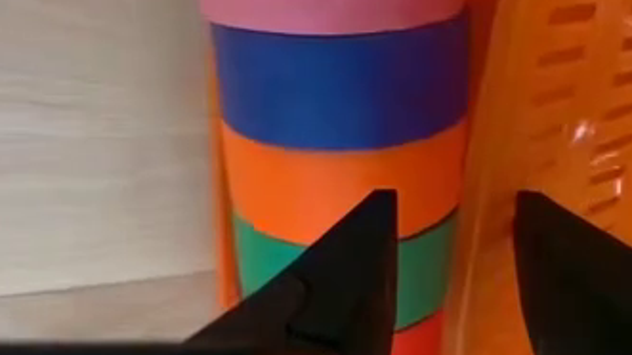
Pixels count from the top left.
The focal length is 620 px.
Are the gripper fingertips closer than 2 cm to the tape seen at (x=329, y=100)? (Y/N)
N
Would the tool's pointing direction hit within 2 cm of the small orange basket seen at (x=560, y=21)? (Y/N)
N
How far must I push the gripper forward so the fingertips line up with the small orange basket seen at (x=560, y=21)? I need it in cm.
0.5
